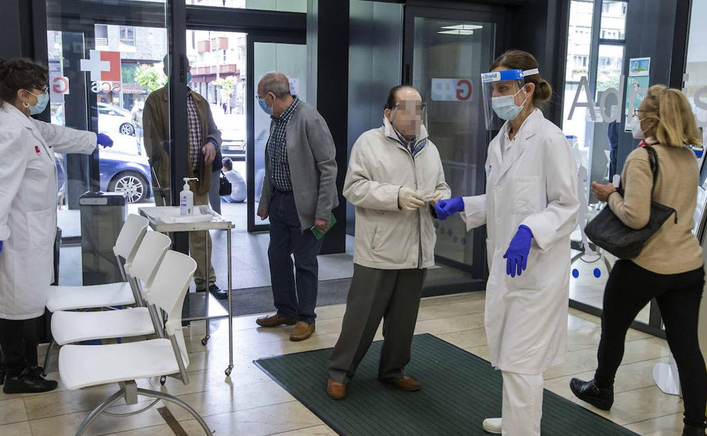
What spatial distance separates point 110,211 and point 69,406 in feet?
4.81

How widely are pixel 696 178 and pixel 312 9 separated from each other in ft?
15.6

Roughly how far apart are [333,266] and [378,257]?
3141 mm

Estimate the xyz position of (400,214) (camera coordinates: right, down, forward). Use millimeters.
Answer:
(219, -15, 3351)

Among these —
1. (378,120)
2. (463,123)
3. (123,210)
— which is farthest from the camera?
(378,120)

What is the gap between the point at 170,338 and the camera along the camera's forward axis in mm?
2676

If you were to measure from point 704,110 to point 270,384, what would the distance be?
113 inches

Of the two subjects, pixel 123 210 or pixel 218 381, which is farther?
pixel 123 210

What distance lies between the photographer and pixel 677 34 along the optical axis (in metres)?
4.37

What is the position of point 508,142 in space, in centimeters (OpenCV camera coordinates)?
(60, -29, 280)

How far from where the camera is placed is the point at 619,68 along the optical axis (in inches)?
189

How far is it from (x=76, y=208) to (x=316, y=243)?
1500 millimetres

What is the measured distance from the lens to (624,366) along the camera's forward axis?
13.4 feet

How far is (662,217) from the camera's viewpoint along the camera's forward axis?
9.65 ft

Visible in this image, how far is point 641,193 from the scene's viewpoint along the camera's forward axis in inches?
116

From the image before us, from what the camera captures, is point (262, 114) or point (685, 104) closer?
point (685, 104)

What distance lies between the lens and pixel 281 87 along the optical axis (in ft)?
13.9

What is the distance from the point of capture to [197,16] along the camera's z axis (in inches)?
273

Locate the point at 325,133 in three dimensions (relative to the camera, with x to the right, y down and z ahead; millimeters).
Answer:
(-167, -504, 4270)

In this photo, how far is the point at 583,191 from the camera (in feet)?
16.2

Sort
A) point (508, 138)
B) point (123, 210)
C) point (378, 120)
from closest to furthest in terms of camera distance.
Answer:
1. point (508, 138)
2. point (123, 210)
3. point (378, 120)

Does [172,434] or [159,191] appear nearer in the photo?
[172,434]

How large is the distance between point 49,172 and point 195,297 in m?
1.59
